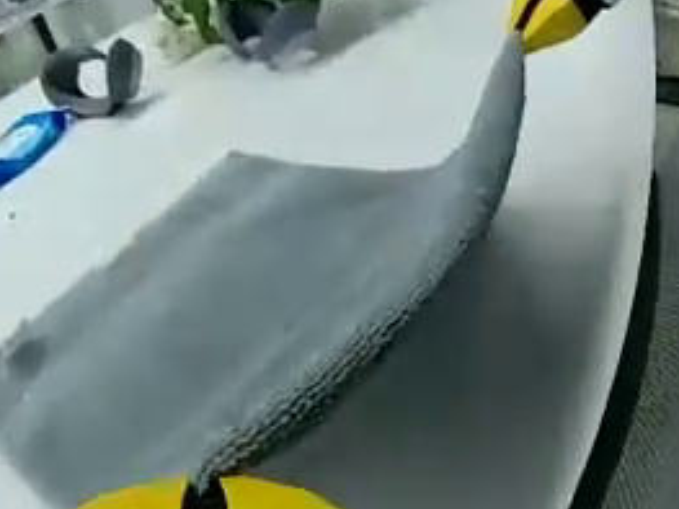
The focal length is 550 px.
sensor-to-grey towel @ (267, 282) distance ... 37.8 cm
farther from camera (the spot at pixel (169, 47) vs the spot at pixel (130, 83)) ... The spot at pixel (169, 47)
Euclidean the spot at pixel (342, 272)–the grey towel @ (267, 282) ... 5.3 cm
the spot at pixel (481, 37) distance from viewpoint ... 67.9 cm
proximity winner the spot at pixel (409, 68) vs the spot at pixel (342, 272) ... The spot at pixel (342, 272)
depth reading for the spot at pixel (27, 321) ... 38.7 cm
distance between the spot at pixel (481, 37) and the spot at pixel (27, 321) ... 63.5 cm
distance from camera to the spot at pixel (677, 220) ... 33.9 cm
